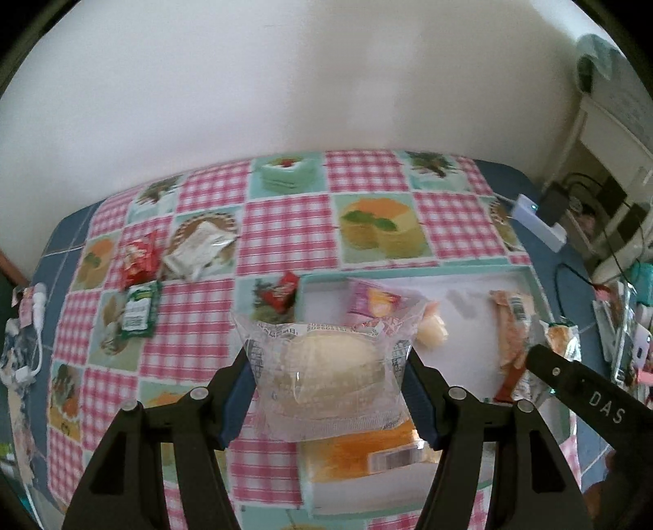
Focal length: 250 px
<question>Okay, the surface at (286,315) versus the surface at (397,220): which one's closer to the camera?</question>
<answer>the surface at (286,315)</answer>
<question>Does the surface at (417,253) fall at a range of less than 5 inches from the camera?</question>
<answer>no</answer>
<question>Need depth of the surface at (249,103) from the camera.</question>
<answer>12.6 inches</answer>
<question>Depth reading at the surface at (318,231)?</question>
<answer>12.3 inches</answer>
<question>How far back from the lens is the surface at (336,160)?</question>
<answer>14.6 inches</answer>
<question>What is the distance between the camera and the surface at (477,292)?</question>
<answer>10.2 inches</answer>
